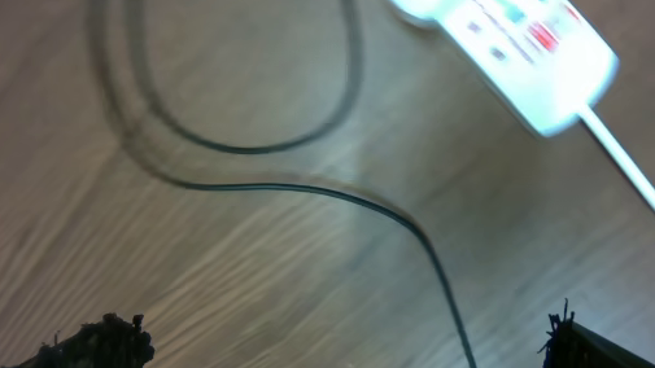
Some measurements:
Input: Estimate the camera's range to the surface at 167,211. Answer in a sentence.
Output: The surface at 167,211 is at a depth of 34.4 centimeters.
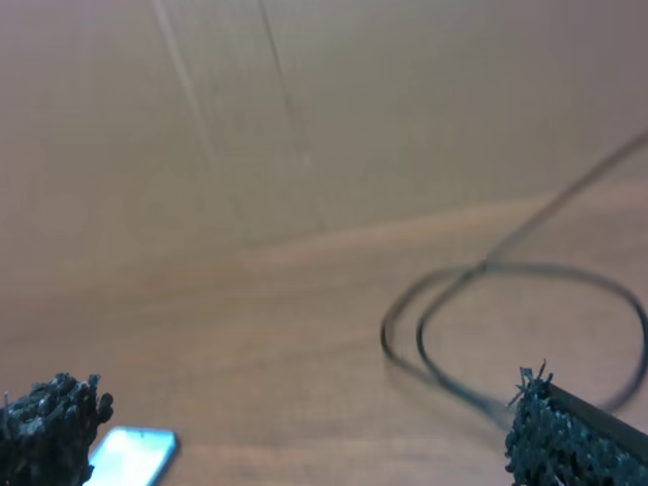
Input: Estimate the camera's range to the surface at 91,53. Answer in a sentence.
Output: The surface at 91,53 is at a depth of 60.8 centimeters.
